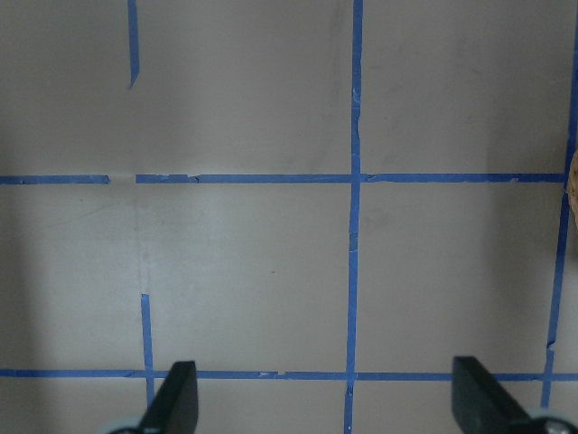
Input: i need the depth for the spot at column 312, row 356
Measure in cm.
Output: 50.5 cm
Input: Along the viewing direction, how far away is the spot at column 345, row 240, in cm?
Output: 48.2 cm
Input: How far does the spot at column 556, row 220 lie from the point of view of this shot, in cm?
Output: 47.3 cm
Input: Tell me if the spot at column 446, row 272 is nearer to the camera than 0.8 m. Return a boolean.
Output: true
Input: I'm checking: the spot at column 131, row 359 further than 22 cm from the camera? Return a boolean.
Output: true
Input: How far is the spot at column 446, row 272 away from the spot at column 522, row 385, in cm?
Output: 17.3 cm
